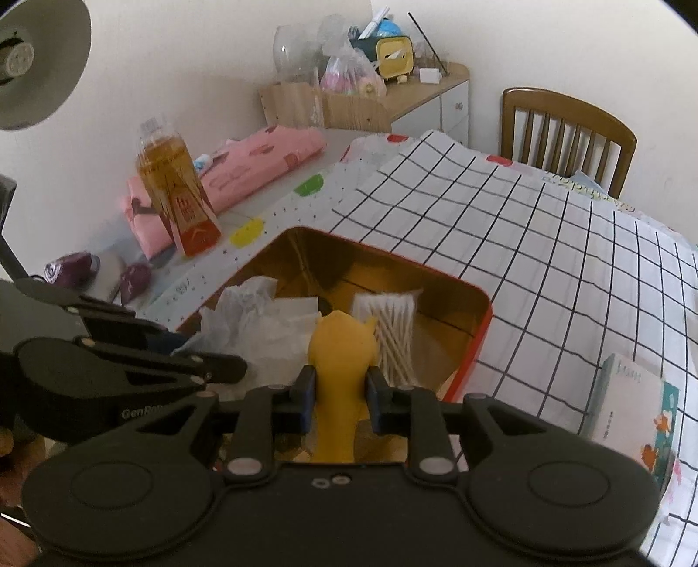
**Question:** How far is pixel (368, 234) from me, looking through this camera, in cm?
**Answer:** 35.8 centimetres.

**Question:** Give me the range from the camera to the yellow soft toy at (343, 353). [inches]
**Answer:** 5.4 inches.

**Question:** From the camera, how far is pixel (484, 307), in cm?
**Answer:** 20.0 centimetres.

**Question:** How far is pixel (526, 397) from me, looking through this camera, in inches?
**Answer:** 8.1 inches.

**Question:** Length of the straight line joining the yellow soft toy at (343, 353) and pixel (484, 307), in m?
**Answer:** 0.113 metres.

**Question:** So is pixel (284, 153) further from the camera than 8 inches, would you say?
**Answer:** Yes.

